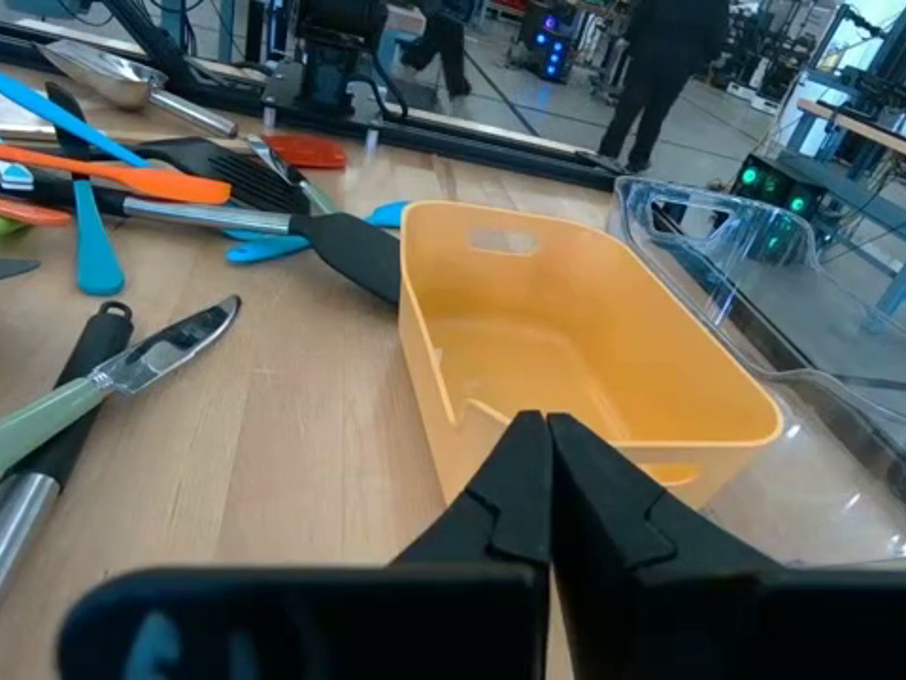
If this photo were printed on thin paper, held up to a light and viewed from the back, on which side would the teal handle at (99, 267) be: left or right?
Right.
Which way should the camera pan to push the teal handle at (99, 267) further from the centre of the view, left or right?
Right.
